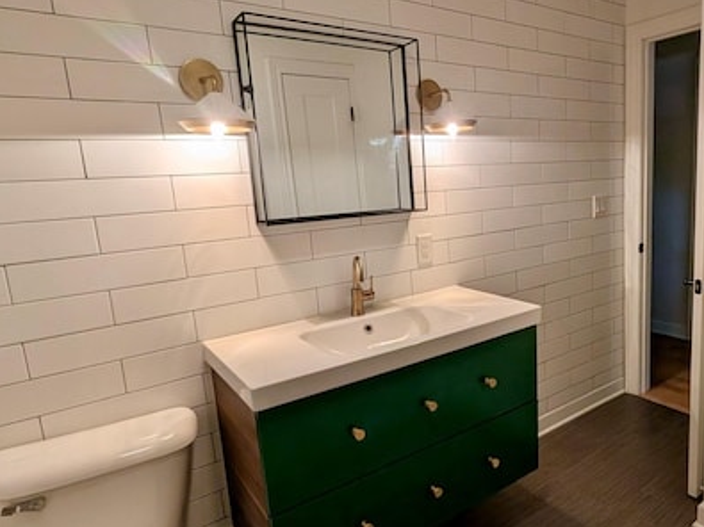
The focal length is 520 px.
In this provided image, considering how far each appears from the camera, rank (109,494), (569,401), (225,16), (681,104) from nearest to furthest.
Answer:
(109,494) → (225,16) → (569,401) → (681,104)

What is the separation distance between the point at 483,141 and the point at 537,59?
534mm

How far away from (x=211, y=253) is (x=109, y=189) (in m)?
0.33

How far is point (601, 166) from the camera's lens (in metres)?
2.70

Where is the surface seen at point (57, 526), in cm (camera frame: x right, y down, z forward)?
(-72, 66, 142)

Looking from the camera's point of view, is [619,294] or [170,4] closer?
[170,4]

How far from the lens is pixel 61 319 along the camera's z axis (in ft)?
5.22

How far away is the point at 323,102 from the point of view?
1.90 meters

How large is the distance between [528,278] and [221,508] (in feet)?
5.41

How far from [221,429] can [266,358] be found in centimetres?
39

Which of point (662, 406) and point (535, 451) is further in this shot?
point (662, 406)

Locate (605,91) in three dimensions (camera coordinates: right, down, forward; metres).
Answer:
(1.37, -0.94, 2.66)

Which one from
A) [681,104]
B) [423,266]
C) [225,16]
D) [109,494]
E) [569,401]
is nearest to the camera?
[109,494]

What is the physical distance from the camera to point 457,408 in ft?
5.54

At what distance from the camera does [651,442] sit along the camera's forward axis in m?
2.43

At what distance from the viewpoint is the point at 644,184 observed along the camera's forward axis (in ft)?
8.94

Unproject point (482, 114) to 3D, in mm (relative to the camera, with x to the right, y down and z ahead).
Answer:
(584, -660, 2263)

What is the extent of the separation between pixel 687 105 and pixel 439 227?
279 cm

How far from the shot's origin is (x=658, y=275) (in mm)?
4003

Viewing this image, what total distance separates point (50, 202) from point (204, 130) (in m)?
0.44

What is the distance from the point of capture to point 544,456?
2.47m

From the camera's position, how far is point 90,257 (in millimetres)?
1610

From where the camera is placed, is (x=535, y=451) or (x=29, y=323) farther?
(x=535, y=451)
